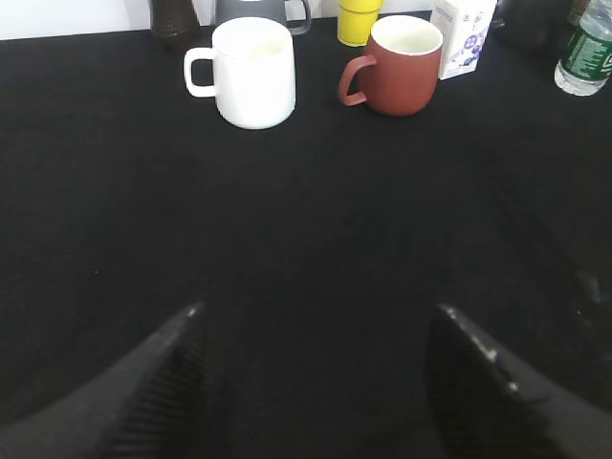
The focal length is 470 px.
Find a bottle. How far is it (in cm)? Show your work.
Pixel: (175, 24)
Endpoints: (151, 25), (199, 25)
Apparent span = 199 - 151 = 48 px
Real span ≈ 5.6 cm
Distance from the camera = focal length · real span / apparent span = 470 · 5.6 / 48 = 54.8 cm
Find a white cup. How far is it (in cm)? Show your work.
Pixel: (251, 47)
Endpoints: (184, 73), (294, 73)
Apparent span = 294 - 184 = 110 px
Real span ≈ 11.1 cm
Distance from the camera = focal length · real span / apparent span = 470 · 11.1 / 110 = 47.4 cm
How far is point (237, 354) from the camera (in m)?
0.330
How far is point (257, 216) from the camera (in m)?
0.415
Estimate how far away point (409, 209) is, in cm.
42.6
